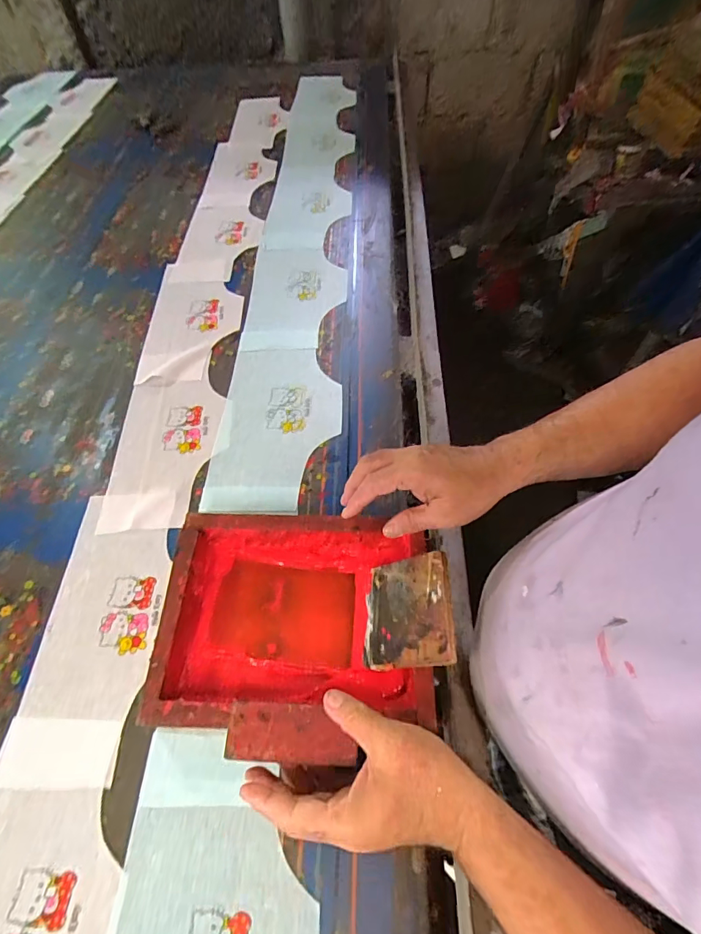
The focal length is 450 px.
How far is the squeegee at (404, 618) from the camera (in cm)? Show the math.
Edge pixels: (414, 556), (414, 669)
Physical size: about 11.1 cm
Size in pixels = 669 - 556 = 113 px
Distance from the camera = focal length * physical size / size in pixels = 450 * 11.1 / 113 = 44.2 cm
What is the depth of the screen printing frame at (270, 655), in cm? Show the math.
Edge pixels: (141, 695), (435, 695)
Physical size: about 29.9 cm
Size in pixels = 435 - 141 = 294 px
Distance from the camera = focal length * physical size / size in pixels = 450 * 29.9 / 294 = 45.8 cm
